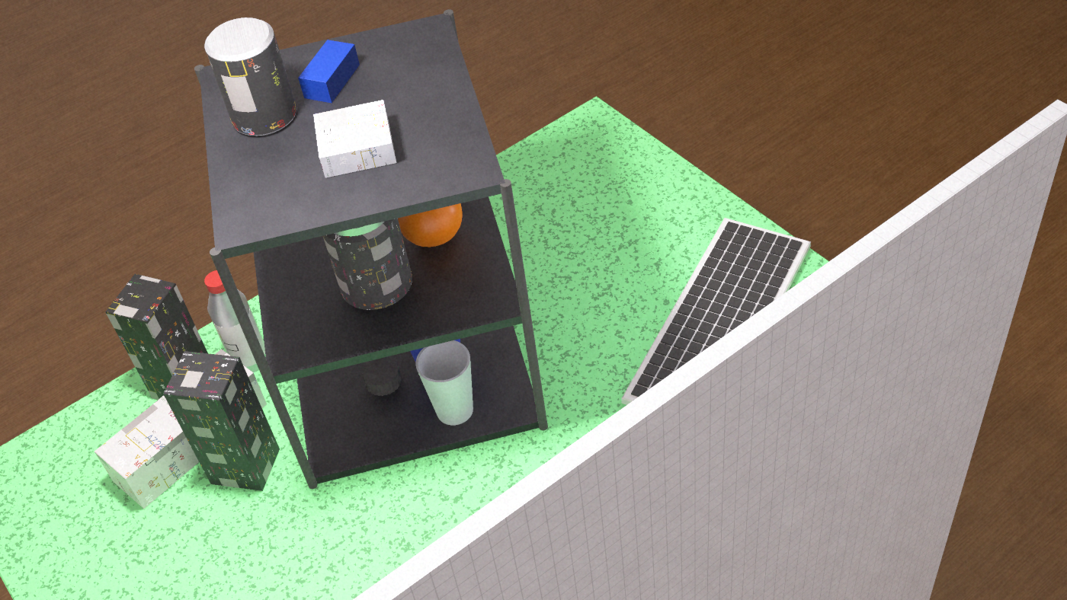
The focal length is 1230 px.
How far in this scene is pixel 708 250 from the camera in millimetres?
1751

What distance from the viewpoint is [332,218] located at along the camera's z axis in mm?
1261

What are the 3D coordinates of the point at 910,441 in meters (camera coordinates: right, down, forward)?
(0.466, 0.175, 1.522)

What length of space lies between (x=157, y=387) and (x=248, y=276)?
5.005 ft

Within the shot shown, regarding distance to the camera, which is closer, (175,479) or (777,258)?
(175,479)

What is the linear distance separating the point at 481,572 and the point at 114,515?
728mm

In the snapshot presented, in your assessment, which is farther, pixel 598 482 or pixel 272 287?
pixel 272 287

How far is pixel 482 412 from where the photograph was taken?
1600 millimetres

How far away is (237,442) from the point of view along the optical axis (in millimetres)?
1487

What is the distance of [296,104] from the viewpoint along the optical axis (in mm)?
1392

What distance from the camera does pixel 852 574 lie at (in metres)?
1.685

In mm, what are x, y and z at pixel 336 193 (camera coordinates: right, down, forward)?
(-206, -112, 1287)

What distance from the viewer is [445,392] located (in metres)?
1.526

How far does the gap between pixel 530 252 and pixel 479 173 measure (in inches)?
20.62

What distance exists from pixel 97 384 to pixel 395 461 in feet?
5.370

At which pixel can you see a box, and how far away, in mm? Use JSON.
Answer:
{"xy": [354, 138], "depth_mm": 1297}

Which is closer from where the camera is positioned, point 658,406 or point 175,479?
point 658,406

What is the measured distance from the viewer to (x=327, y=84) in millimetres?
1369
